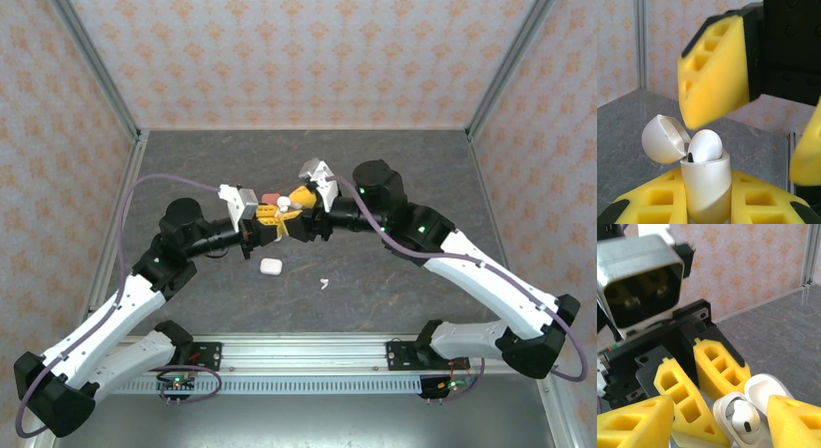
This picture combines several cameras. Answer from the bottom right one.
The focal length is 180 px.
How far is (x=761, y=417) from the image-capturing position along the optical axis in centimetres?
10.1

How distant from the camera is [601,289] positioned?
80 millimetres

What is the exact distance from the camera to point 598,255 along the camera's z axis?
0.269 ft

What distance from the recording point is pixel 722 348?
134 mm

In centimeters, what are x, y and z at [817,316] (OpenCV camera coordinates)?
(37.7, -6.7, 60.5)

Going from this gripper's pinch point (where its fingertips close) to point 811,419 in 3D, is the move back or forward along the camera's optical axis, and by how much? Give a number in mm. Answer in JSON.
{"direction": "back", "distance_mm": 25}

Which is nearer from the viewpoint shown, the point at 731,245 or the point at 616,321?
the point at 616,321

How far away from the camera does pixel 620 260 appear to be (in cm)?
8.3

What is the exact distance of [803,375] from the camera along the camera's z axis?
0.47 meters

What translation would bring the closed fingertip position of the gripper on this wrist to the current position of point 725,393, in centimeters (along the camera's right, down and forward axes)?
(0.5, 0.3, 2.7)

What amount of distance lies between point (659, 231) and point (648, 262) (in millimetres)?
44

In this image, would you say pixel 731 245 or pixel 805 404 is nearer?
pixel 805 404

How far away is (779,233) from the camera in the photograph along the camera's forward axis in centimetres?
65.0

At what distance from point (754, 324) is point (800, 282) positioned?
37.5 cm

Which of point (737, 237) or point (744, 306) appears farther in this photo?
point (744, 306)

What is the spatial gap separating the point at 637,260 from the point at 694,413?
9.0 cm

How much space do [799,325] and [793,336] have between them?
5.4cm

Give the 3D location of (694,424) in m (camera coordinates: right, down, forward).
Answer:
(-0.008, 0.051, 0.105)

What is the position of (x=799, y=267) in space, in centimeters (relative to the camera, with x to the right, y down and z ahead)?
(39.7, -30.2, 76.8)

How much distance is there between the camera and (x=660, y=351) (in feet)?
0.42

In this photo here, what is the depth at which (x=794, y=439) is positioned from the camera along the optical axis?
62 millimetres

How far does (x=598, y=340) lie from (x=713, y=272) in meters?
0.50

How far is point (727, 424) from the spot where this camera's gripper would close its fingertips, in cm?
1.6

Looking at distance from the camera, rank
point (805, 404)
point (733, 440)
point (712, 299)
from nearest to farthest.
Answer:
point (805, 404) < point (733, 440) < point (712, 299)

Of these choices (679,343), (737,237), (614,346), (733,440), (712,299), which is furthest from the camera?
(712,299)

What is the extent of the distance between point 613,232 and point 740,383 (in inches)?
6.29

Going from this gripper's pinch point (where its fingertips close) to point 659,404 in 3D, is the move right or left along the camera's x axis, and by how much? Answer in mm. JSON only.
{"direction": "left", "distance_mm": 27}
